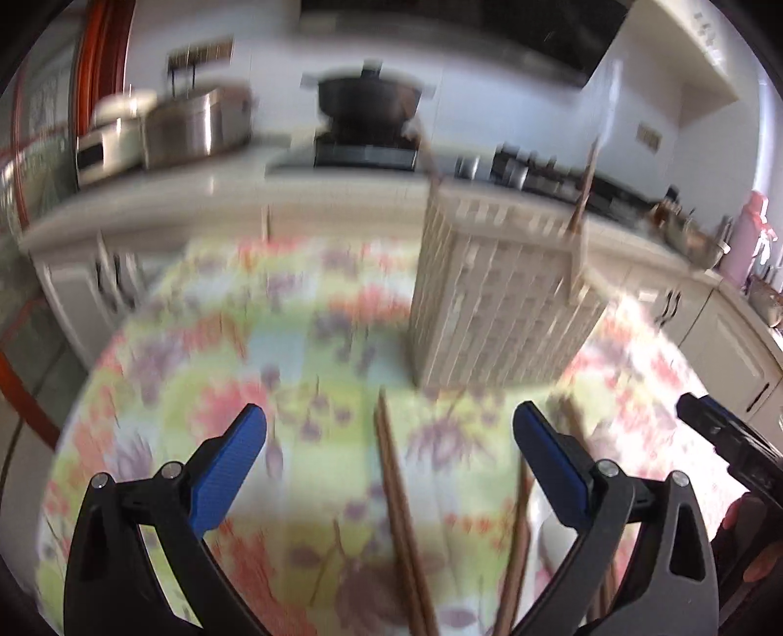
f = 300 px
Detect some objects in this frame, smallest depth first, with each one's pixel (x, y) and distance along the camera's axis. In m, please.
- white plastic basket: [505, 294], 0.182 m
- wooden chopstick: [574, 226], 0.223 m
- stainless steel pot: [198, 123], 0.444 m
- black cooking pot: [367, 99], 0.471 m
- black gas stove: [510, 168], 0.646 m

